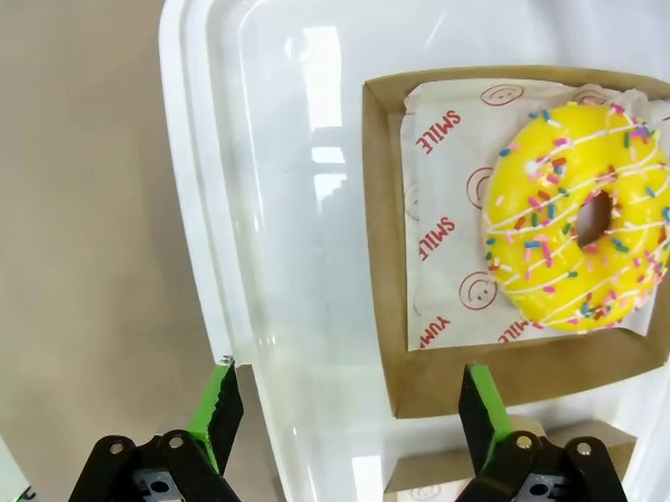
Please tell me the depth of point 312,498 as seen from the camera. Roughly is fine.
Depth: 215 millimetres.
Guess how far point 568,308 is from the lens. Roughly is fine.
Maybe 140 millimetres.
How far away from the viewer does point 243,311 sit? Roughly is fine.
It's roughly 168 millimetres from the lens.
